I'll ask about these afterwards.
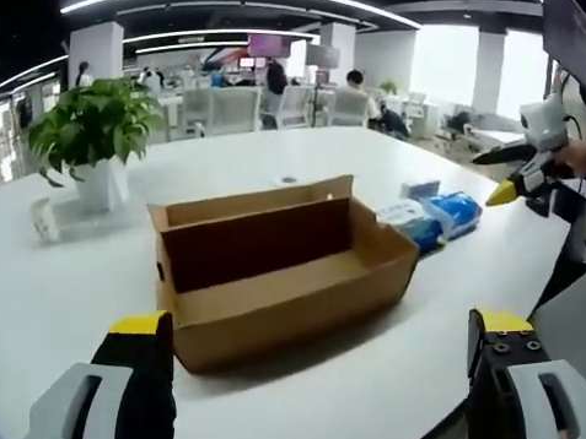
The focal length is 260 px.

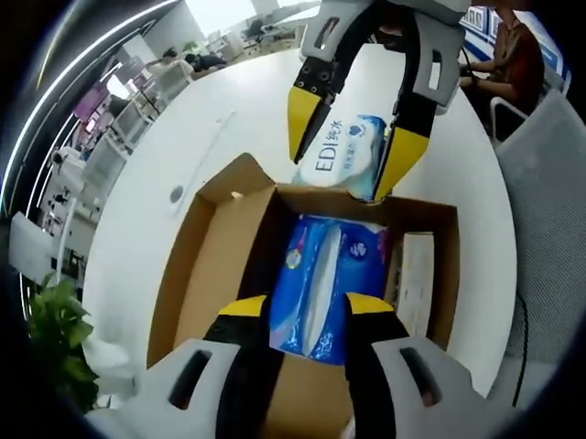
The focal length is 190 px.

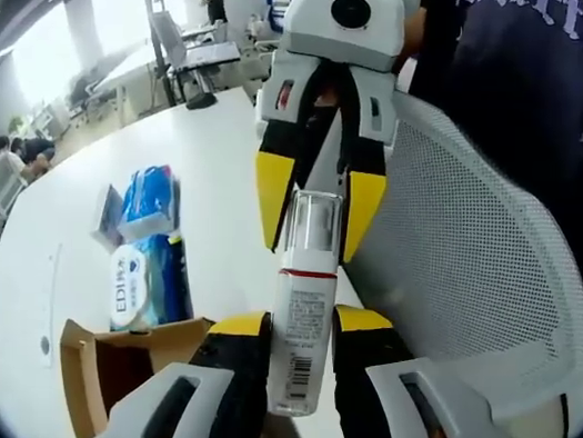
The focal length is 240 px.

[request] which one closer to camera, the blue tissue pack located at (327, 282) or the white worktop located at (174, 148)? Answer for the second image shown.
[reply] blue tissue pack
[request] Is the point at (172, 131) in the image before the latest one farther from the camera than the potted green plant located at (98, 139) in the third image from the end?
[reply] yes
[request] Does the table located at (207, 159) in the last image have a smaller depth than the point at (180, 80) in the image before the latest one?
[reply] yes
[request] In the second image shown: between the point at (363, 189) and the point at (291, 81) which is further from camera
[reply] point at (291, 81)
